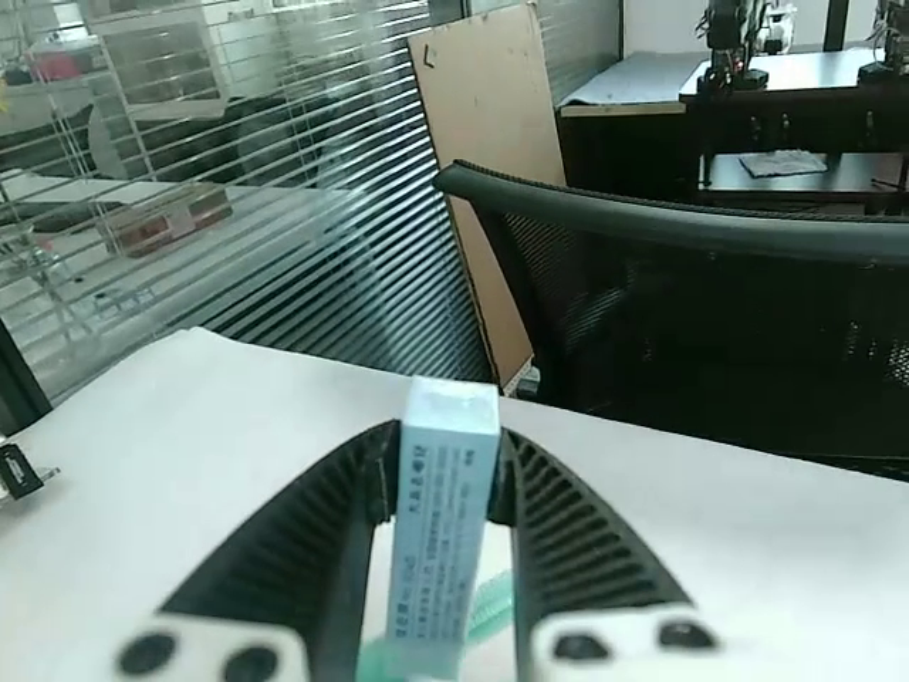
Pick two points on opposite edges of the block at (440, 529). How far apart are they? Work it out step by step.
Actual size ≈ 1.9 cm
Edge pixels: (393, 526), (484, 533)
Apparent size = √((484 − 393)² + (533 − 526)²) = 91 px
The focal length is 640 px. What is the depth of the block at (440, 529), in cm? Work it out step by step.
Depth = focal length × actual size ÷ apparent size = 640 × 1.9 ÷ 91 = 13.4 cm
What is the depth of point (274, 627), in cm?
7.8
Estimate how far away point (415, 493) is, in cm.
12.9
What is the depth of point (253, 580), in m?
0.087
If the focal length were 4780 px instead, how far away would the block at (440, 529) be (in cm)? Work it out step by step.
Depth = focal length × actual size ÷ apparent size = 4780 × 1.9 ÷ 91 = 99.8 cm
